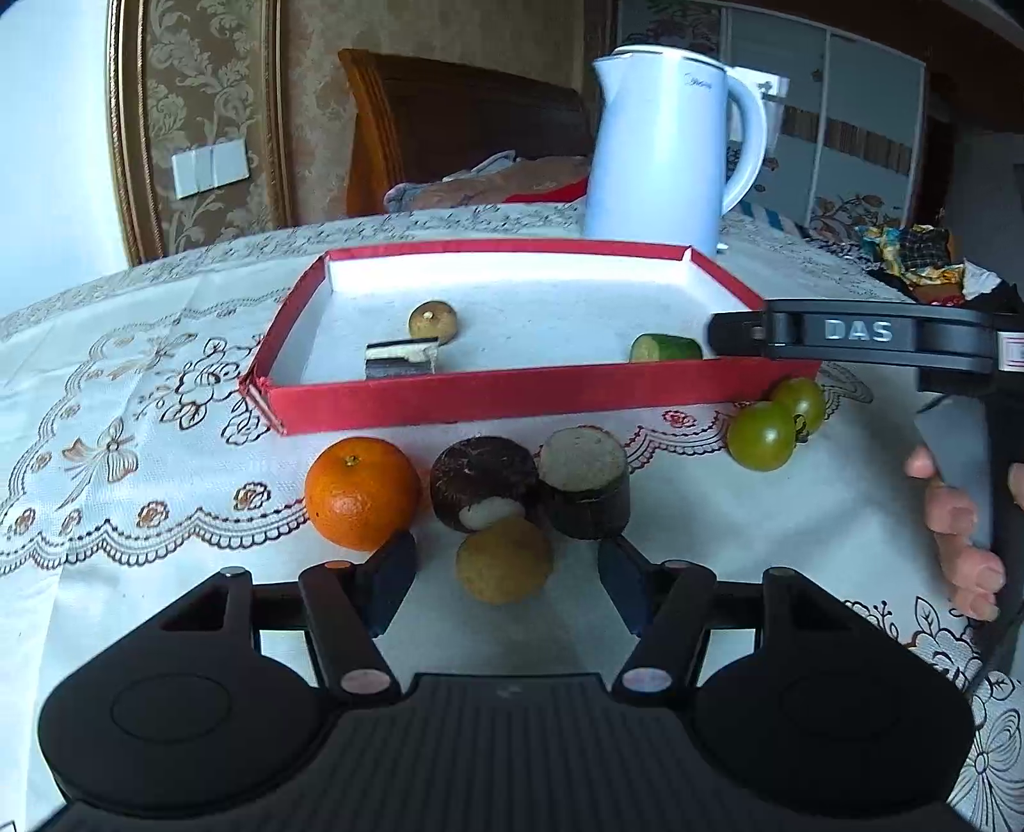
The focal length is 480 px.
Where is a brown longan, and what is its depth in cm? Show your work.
Location: (433, 319)
Opposite edges: (409, 317), (457, 325)
Size in pixels = √((457 − 409)² + (325 − 317)²) = 49 px
Actual size ≈ 2.9 cm
Depth = focal length × actual size ÷ size in pixels = 480 × 2.9 ÷ 49 = 28.4 cm
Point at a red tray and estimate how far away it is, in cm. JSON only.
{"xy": [486, 396], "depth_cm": 21.9}
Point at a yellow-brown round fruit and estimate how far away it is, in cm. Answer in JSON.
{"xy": [505, 560], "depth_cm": 14.6}
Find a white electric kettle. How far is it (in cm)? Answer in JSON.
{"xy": [665, 147], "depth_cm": 38.4}
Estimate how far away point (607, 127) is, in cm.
40.4
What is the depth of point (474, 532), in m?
0.16
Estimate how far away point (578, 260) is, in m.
0.38
